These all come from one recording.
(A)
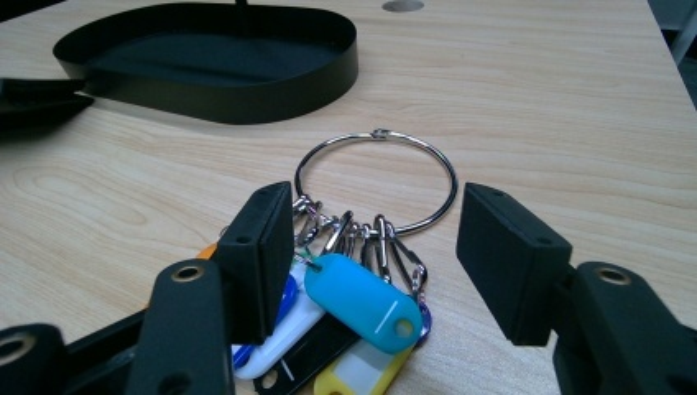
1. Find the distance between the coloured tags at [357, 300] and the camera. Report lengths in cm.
About 13 cm
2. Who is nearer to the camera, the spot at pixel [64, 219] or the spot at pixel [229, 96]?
The spot at pixel [64, 219]
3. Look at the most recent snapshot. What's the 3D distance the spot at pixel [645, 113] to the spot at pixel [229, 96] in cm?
About 28 cm
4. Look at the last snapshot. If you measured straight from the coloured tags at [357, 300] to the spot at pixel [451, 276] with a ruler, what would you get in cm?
About 5 cm
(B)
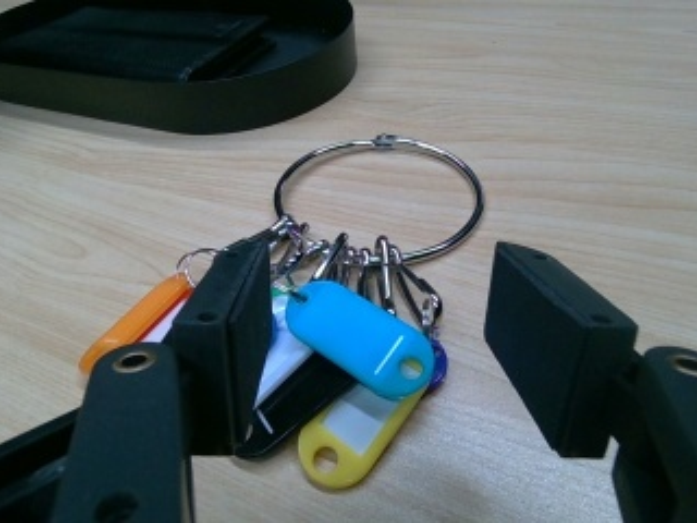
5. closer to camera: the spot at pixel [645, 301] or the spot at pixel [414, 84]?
The spot at pixel [645, 301]
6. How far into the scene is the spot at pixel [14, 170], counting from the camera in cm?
About 25 cm
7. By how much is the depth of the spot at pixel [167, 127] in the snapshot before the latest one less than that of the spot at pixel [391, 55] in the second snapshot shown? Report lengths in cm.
5 cm
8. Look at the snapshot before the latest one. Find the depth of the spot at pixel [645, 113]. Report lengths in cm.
About 23 cm
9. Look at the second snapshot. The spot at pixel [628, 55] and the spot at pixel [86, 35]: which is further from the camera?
The spot at pixel [86, 35]
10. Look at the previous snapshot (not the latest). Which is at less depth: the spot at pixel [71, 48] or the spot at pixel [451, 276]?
The spot at pixel [451, 276]
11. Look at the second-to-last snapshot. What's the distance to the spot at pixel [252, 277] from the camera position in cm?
About 7 cm
